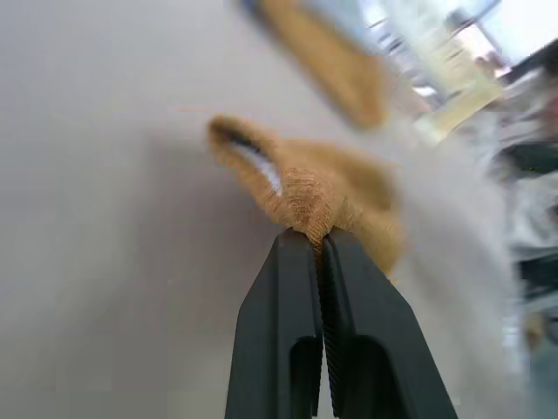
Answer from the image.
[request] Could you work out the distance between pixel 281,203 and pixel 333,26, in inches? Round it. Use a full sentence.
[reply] Pixel 281,203 and pixel 333,26 are 13 inches apart.
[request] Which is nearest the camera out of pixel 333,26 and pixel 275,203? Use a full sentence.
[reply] Pixel 333,26 and pixel 275,203 differ in depth, and the closer of them is pixel 275,203.
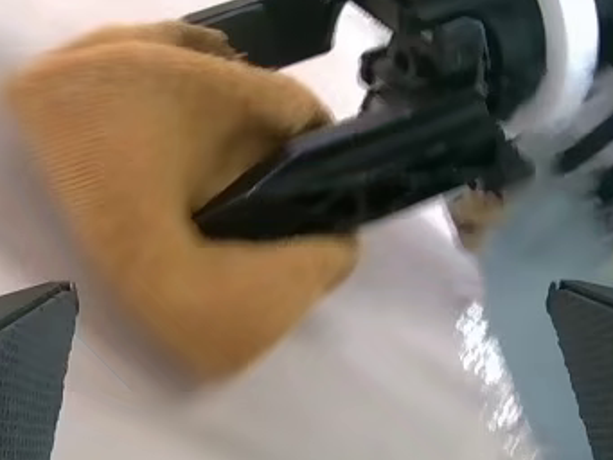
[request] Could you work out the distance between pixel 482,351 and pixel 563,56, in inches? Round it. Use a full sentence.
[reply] Pixel 482,351 and pixel 563,56 are 4 inches apart.
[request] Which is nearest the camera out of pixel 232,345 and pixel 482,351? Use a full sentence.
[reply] Pixel 232,345 and pixel 482,351 differ in depth, and the closer of them is pixel 232,345.
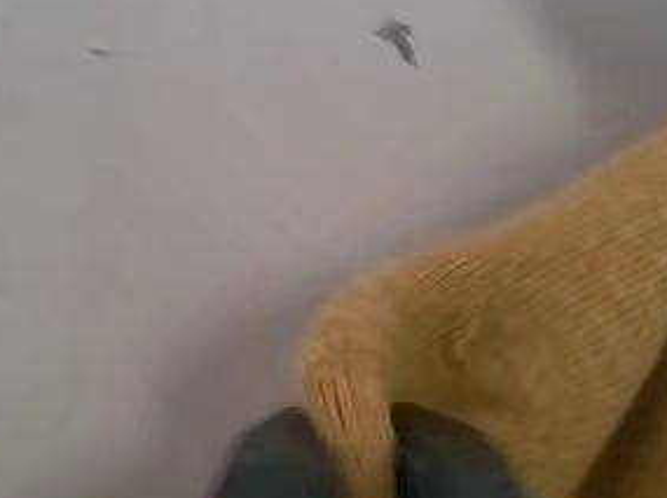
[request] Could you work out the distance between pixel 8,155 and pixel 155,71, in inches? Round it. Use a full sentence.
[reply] Pixel 8,155 and pixel 155,71 are 1 inch apart.
